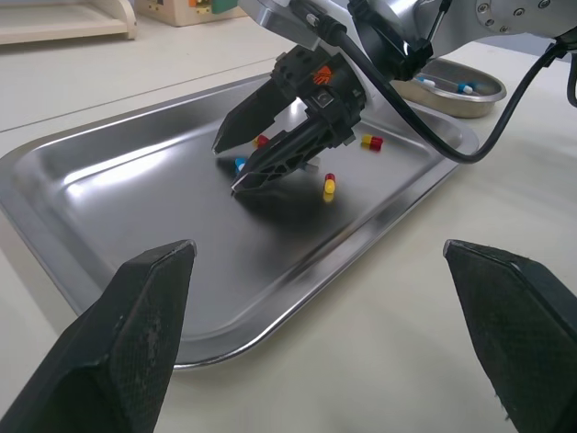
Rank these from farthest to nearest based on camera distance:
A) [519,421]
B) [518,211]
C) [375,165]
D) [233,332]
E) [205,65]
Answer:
1. [205,65]
2. [375,165]
3. [518,211]
4. [233,332]
5. [519,421]

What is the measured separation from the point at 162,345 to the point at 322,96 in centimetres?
17.4

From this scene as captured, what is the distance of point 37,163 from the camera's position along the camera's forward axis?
0.749ft

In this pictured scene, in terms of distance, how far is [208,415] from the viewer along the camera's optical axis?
5.13 inches

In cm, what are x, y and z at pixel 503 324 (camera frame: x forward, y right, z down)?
(7.5, 4.5, 2.3)

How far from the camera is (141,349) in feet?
0.217

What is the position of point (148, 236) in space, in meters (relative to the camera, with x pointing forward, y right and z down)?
(0.205, -0.079, 0.011)

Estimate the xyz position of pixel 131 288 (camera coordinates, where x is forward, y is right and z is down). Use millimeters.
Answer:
(69, -30, 14)

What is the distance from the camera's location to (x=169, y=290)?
8.1cm

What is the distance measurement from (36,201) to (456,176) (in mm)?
279

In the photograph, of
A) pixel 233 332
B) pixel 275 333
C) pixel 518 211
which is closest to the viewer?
pixel 233 332

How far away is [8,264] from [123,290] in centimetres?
15.4

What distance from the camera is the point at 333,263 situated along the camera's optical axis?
171mm

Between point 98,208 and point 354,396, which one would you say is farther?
point 98,208

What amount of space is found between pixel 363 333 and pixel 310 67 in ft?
0.497

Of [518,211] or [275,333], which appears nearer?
[275,333]

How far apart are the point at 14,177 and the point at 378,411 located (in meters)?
0.222

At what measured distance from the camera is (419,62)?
0.228 metres

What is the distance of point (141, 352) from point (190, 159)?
0.222 metres

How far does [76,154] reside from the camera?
0.819 feet

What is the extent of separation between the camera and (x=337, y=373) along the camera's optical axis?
14.8cm

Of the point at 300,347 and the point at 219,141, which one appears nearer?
the point at 300,347

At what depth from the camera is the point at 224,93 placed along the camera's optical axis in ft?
1.082
